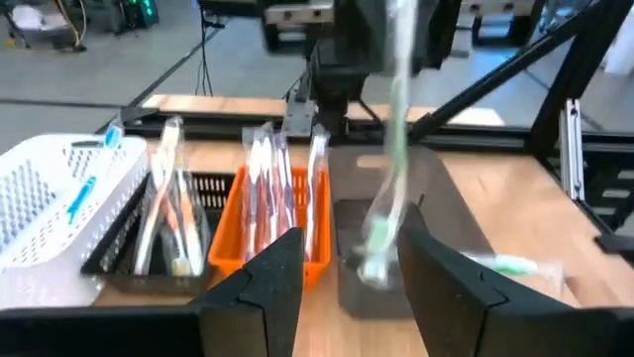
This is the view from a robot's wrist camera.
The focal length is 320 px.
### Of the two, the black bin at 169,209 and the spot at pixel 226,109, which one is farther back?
spot at pixel 226,109

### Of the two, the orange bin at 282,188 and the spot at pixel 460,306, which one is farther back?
orange bin at 282,188

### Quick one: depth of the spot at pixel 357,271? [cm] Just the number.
26.8

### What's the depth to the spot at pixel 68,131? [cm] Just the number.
214.7

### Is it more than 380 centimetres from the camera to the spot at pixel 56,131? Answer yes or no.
No.

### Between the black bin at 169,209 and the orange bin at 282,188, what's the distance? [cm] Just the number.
12.8

